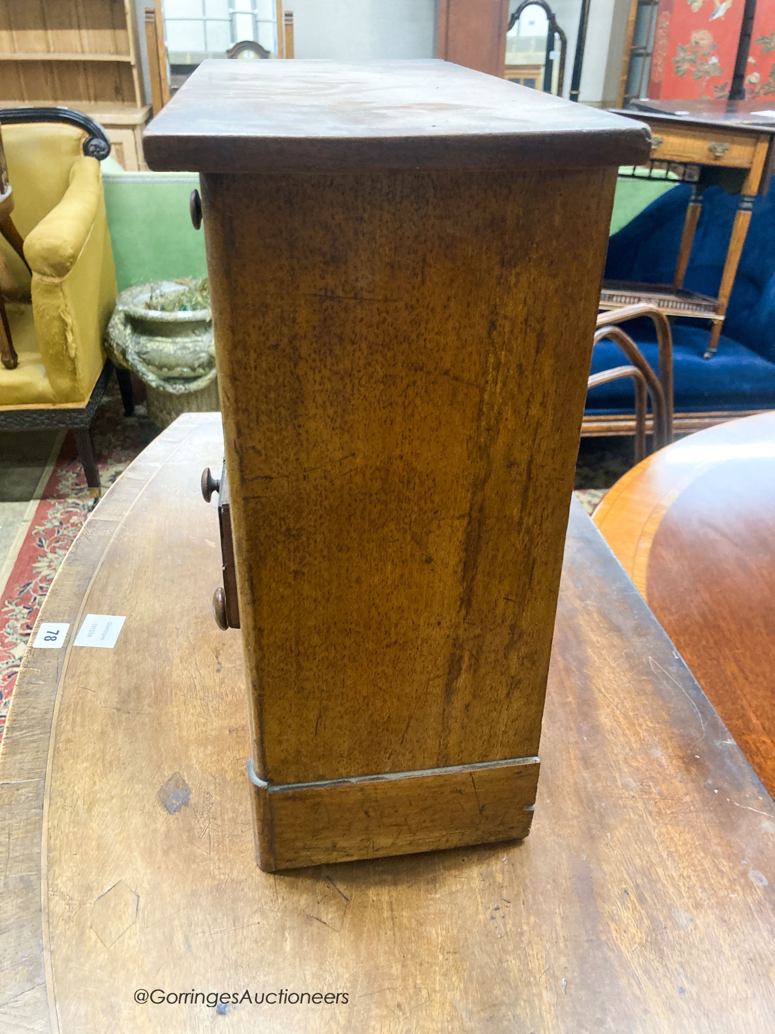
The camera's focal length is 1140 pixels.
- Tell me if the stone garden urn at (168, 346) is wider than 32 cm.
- yes
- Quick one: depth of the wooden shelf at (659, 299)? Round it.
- roughly 352 cm
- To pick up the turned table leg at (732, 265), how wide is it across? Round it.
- roughly 4 cm
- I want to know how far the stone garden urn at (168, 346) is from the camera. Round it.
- roughly 339 cm
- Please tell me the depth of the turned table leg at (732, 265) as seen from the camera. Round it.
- roughly 344 cm
